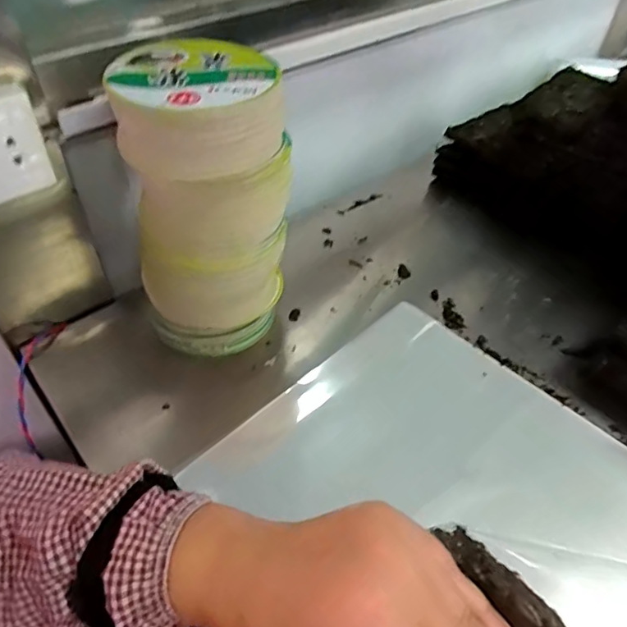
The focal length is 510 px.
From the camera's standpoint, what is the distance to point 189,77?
414 millimetres

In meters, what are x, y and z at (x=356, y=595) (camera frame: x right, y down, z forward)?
(0.015, 0.102, 0.186)

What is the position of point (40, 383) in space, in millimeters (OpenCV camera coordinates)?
(-323, 83, 594)

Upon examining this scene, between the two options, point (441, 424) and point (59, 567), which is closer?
point (59, 567)

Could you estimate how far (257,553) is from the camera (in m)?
0.230

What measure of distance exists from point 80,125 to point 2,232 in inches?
10.60

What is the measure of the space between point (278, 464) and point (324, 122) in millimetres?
521

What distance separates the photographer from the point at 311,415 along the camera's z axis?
54.6 cm

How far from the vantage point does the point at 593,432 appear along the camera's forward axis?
50.2cm

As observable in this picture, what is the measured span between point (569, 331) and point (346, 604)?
50.1 cm

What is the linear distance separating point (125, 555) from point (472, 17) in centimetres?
90.9

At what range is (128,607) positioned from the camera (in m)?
0.234

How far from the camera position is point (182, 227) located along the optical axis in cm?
45.5

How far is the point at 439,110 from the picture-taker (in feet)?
3.112

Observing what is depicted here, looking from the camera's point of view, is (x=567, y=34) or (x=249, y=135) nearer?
(x=249, y=135)

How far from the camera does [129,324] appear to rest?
637 mm

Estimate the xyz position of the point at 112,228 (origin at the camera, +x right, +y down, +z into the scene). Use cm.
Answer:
(-27.3, -11.5, 68.3)

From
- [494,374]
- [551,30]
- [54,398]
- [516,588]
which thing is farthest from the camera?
[551,30]

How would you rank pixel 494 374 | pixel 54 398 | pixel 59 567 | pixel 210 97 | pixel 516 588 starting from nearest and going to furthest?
pixel 516 588, pixel 59 567, pixel 210 97, pixel 494 374, pixel 54 398

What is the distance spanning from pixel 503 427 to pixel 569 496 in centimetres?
8.3

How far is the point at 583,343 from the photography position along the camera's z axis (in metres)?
0.584

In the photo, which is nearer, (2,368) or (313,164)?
(2,368)

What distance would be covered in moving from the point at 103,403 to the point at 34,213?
0.849 feet
